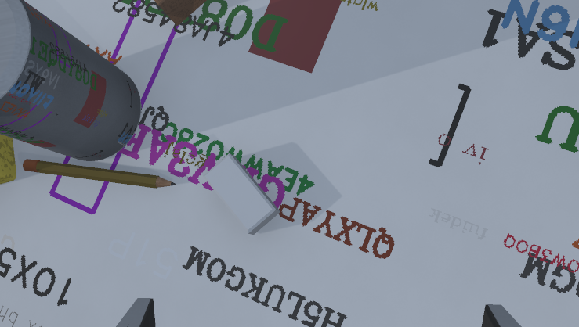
closest to lens, the pencil seen at (x=95, y=174) or the can seen at (x=31, y=77): the can
the surface at (x=260, y=298) distance from lens: 0.317 m
which farther the block seen at (x=241, y=194) vs the surface at (x=37, y=79): the block seen at (x=241, y=194)
direct distance the block seen at (x=241, y=194)–the surface at (x=425, y=243): 0.108 m
d(the can seen at (x=31, y=77), the pencil seen at (x=95, y=174)): 0.109 m
